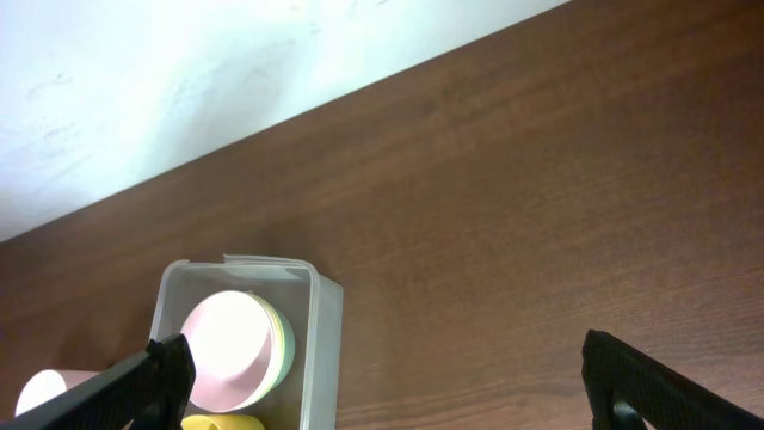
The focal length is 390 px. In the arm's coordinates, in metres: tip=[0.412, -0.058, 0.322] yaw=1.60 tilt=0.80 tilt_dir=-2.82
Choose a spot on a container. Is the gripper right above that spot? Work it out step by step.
Container: pixel (314, 306)
Going straight down, the gripper lands at: (473, 349)
Gap right in the image: about -0.141 m
Gap up in the image: about 0.040 m
Image right, in the arm's axes = (cos(yaw), sin(yaw)) = (cos(1.60), sin(1.60)) = (-0.029, 1.000)
Image up, in the arm's axes = (-sin(yaw), cos(yaw)) = (-1.000, -0.029)
Move = gap right * image right + gap up * image up = -0.141 * (-0.029, 1.000) + 0.040 * (-1.000, -0.029) = (-0.036, -0.142) m
Goal = tip + move = (0.412, -0.058) + (-0.036, -0.142) = (0.376, -0.200) m
Length of the move = sqrt((-0.036)^2 + (-0.142)^2) = 0.146 m
Lined up (within 0.02 m)? 0.146 >= 0.02, so no
